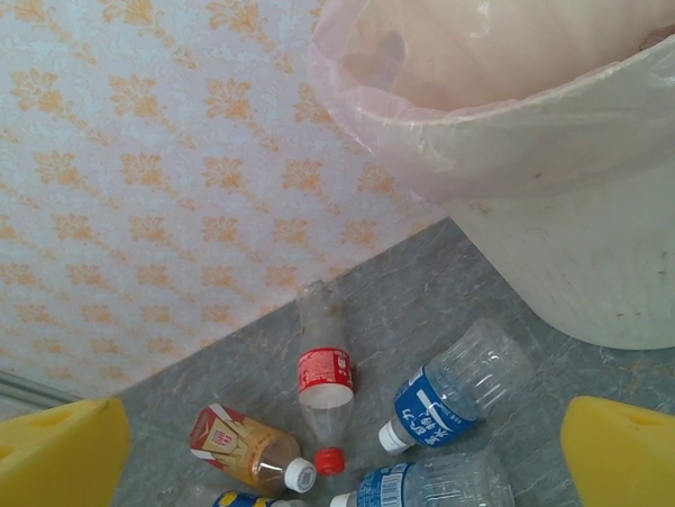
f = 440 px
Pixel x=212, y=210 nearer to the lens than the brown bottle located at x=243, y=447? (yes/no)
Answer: no
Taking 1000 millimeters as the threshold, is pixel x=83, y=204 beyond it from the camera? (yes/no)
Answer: no
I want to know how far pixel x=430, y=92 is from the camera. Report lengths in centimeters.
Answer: approximately 37 centimeters
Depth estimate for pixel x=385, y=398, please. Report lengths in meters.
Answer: approximately 0.49 meters
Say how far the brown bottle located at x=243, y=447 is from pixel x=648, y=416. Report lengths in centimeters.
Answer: approximately 48 centimeters
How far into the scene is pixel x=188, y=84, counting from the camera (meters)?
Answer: approximately 0.45 meters
